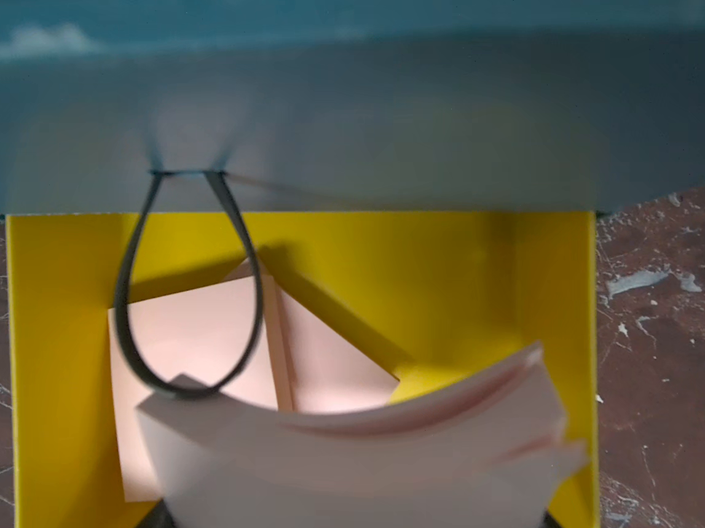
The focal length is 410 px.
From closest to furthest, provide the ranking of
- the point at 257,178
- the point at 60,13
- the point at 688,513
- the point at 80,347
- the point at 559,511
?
the point at 60,13
the point at 257,178
the point at 559,511
the point at 80,347
the point at 688,513

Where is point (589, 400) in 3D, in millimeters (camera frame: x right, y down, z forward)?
(66, 36, 116)

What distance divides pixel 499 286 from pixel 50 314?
0.573ft

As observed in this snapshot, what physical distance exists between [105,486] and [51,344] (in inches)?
2.56

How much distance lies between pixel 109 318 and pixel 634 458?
0.938 feet

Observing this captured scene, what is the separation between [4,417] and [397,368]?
29.0cm

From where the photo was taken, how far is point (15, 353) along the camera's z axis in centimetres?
13.6

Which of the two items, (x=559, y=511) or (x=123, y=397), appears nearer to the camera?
(x=559, y=511)

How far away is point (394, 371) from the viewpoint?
0.582ft

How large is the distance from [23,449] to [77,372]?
3.0cm

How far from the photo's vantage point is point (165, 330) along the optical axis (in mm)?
167

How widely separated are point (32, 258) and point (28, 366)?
35 millimetres

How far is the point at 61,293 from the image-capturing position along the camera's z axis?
15.3cm

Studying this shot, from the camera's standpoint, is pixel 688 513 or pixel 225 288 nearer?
pixel 225 288

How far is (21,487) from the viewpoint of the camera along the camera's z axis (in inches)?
5.41

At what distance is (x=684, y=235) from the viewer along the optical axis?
0.799 feet

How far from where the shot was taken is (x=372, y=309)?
0.180 meters

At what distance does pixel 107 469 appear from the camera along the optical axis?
17.5cm

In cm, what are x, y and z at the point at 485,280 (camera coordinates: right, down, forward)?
(5.6, 0.7, 17.6)

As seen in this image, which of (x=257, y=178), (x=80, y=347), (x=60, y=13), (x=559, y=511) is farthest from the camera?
(x=80, y=347)

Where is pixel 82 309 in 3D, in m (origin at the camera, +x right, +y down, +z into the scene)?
(-0.109, 0.017, 0.163)

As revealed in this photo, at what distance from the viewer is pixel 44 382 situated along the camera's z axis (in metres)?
0.147

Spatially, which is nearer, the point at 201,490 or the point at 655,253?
the point at 201,490
